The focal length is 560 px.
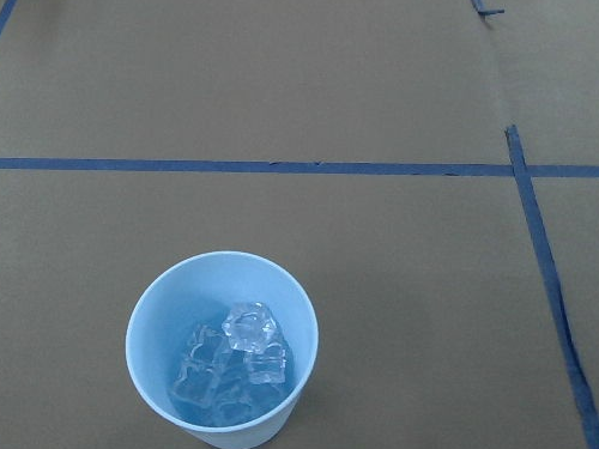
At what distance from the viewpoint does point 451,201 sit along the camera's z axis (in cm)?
36.4

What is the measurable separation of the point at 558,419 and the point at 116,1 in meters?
0.454

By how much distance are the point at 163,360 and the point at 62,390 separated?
0.256 ft

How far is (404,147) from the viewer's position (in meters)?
0.389

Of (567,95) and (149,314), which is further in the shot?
(567,95)

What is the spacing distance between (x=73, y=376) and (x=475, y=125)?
30.9 centimetres

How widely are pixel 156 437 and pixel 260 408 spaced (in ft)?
0.192

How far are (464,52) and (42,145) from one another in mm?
325

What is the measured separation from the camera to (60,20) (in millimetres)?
464

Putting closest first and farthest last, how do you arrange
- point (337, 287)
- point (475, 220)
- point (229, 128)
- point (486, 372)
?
point (486, 372) → point (337, 287) → point (475, 220) → point (229, 128)

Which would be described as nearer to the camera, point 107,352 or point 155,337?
point 155,337

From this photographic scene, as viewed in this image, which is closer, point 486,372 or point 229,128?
point 486,372

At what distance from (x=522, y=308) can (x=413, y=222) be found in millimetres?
80

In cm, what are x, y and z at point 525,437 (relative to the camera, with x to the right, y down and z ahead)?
(11.3, 10.7, 28.2)

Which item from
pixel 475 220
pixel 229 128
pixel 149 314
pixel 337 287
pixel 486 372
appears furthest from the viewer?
pixel 229 128

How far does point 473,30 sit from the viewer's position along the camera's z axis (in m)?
0.461

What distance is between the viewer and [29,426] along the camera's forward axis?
279 mm

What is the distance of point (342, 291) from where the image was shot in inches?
12.84

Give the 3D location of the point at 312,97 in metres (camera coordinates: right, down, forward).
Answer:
(0.009, -0.094, 0.416)

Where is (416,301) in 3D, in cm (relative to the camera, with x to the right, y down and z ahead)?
(6.7, 4.4, 32.4)

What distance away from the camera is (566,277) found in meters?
0.334

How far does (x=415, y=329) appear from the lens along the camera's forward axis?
12.35 inches

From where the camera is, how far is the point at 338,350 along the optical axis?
30.6 cm
